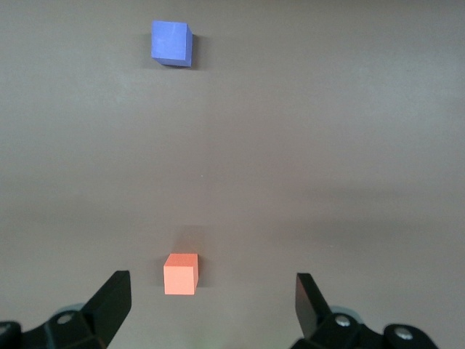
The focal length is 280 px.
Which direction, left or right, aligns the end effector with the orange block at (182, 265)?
left
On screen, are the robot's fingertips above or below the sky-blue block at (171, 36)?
below
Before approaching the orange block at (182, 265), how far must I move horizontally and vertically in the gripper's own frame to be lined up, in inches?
left: 3.6 inches, down: 6.7 inches
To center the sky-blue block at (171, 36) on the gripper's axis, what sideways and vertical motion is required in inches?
left: 3.6 inches, up: 10.2 inches
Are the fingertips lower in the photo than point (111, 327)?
no
